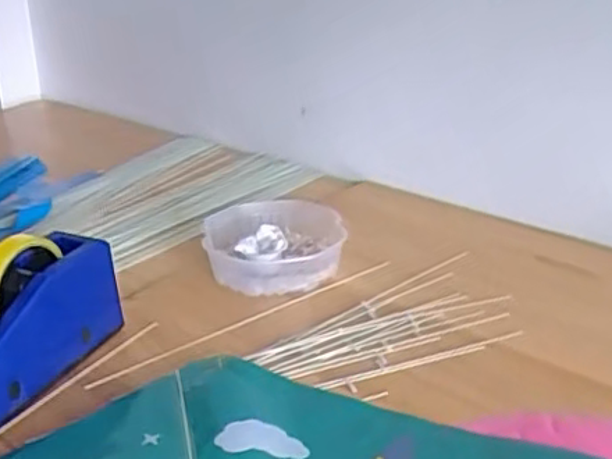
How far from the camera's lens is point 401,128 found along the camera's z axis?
1.222 m

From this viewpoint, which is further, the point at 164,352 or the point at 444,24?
the point at 444,24

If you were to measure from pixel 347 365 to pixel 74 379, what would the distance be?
23.9 cm

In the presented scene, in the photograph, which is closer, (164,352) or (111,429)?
(111,429)

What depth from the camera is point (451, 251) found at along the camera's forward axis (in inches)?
35.41

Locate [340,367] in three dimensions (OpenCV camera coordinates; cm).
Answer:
(3.0, 12.2, 70.5)

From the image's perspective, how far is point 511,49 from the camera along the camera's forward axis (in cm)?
107.0

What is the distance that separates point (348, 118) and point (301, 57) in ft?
0.553

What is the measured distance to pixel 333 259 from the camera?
84.5 cm

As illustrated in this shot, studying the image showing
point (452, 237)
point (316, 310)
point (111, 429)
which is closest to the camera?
point (111, 429)

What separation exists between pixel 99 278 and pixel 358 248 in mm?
299

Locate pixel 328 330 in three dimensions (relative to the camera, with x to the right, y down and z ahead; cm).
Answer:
(2.2, 9.5, 75.2)

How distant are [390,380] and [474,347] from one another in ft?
0.299

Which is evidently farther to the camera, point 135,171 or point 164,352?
point 135,171

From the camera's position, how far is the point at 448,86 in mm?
1128

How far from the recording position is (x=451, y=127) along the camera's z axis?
3.953 feet

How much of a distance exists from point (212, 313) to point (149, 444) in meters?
0.222

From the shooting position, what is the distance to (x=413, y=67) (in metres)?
1.088

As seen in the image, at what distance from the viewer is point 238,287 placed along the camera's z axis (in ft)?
2.751

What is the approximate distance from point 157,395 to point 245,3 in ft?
1.743

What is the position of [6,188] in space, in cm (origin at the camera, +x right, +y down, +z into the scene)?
(-43.9, -6.0, 116.1)

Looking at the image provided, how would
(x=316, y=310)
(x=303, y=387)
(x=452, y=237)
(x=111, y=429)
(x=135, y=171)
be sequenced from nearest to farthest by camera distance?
(x=111, y=429) → (x=303, y=387) → (x=316, y=310) → (x=452, y=237) → (x=135, y=171)

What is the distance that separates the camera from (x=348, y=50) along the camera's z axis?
104.8 centimetres
